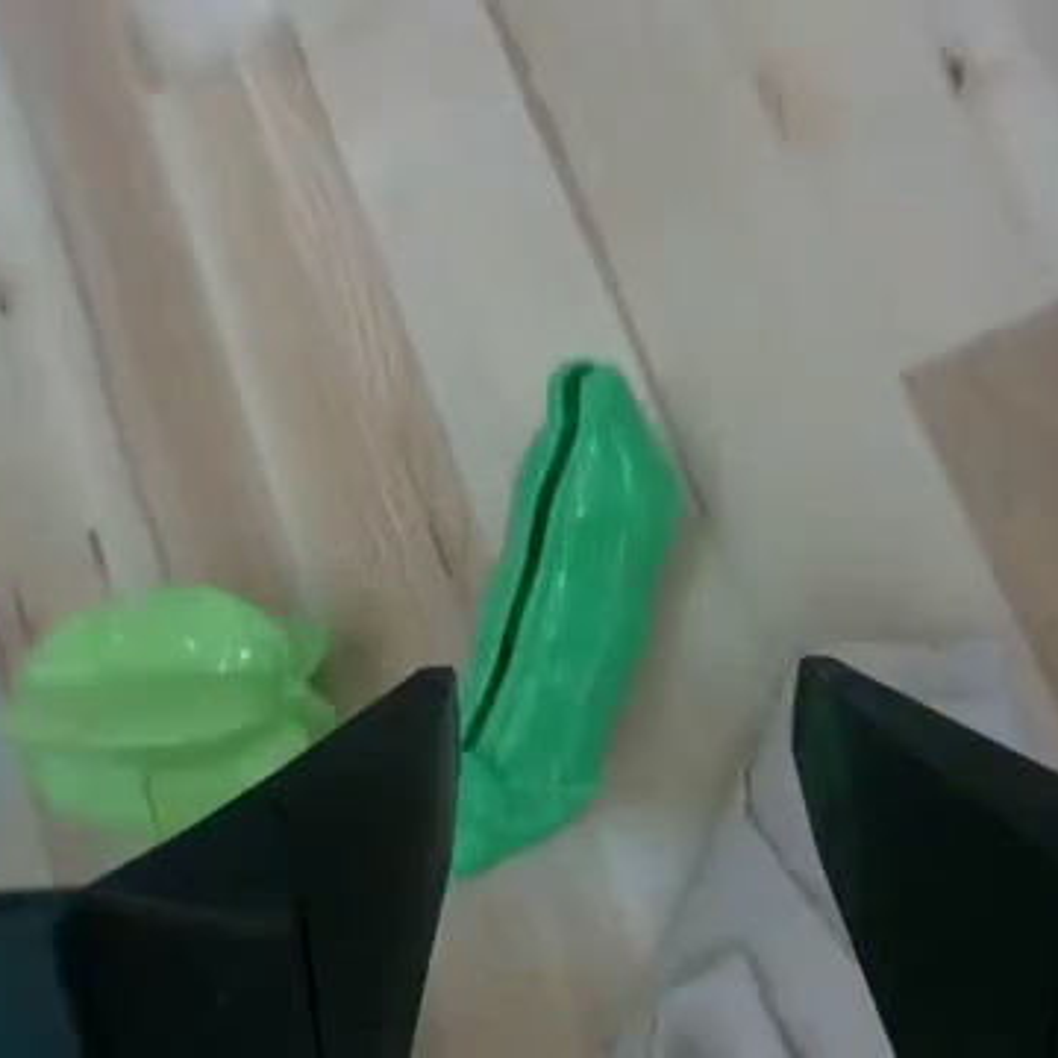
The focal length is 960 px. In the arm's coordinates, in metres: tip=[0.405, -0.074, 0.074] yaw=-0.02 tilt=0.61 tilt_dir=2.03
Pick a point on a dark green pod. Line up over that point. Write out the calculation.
Dark green pod: pixel (568, 615)
Spot straight below the gripper: (713, 708)
Offset right in the picture ~ -0.020 m
Offset up in the picture ~ 0.016 m
Picture right, in the arm's axes = (cos(yaw), sin(yaw)) = (cos(-0.02), sin(-0.02)) = (1.000, -0.020)
Picture up, in the arm's axes = (-sin(yaw), cos(yaw)) = (0.020, 1.000)
Move = offset right * picture right + offset up * picture up = -0.020 * (1.000, -0.020) + 0.016 * (0.020, 1.000) = (-0.020, 0.016) m
Goal = tip + move = (0.405, -0.074) + (-0.020, 0.016) = (0.385, -0.058) m
Distance to move = sqrt((-0.020)**2 + 0.016**2) = 0.026 m
Lined up to begin with (within 0.02 m)? 0.026 >= 0.02, so no
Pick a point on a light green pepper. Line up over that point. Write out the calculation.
Light green pepper: pixel (157, 706)
Spot straight below the gripper: (713, 708)
Offset right in the picture ~ -0.096 m
Offset up in the picture ~ 0.000 m
Picture right, in the arm's axes = (cos(yaw), sin(yaw)) = (cos(-0.02), sin(-0.02)) = (1.000, -0.020)
Picture up, in the arm's axes = (-sin(yaw), cos(yaw)) = (0.020, 1.000)
Move = offset right * picture right + offset up * picture up = -0.096 * (1.000, -0.020) + 0.000 * (0.020, 1.000) = (-0.096, 0.002) m
Goal = tip + move = (0.405, -0.074) + (-0.096, 0.002) = (0.309, -0.072) m
Distance to move = sqrt((-0.096)**2 + 0.002**2) = 0.096 m
Lined up to begin with (within 0.02 m)? 0.096 >= 0.02, so no
